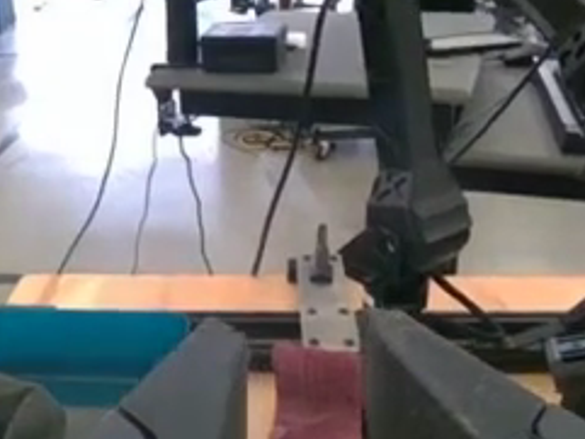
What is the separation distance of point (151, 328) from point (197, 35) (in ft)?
1.936

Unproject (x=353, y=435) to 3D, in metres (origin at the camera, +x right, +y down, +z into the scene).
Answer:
(0.040, 0.149, 0.556)

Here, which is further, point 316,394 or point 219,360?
point 316,394

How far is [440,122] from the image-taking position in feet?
3.450

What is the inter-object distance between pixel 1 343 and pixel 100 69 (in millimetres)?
4706

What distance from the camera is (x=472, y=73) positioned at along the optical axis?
1.090 meters

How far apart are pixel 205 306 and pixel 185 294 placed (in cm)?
3.4

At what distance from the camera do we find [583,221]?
2938 mm

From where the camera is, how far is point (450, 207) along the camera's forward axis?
670 millimetres

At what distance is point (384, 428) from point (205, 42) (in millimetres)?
1064

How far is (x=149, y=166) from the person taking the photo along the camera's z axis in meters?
3.517

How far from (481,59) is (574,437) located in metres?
1.184

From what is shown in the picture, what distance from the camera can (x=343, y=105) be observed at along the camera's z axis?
105.9 cm

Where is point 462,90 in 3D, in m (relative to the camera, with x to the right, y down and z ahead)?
(0.214, -0.166, 1.025)

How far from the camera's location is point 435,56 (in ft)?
3.807

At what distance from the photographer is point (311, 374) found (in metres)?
0.616

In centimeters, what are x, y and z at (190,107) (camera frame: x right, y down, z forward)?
(-15.2, -16.4, 114.0)

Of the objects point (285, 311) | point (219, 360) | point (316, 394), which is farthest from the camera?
point (285, 311)

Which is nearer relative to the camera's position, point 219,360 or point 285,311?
point 219,360

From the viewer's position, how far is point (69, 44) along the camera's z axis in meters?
5.349

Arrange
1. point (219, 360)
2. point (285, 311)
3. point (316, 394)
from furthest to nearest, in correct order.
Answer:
point (285, 311)
point (316, 394)
point (219, 360)

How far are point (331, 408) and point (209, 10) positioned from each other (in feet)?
2.466

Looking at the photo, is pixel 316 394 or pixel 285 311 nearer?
pixel 316 394
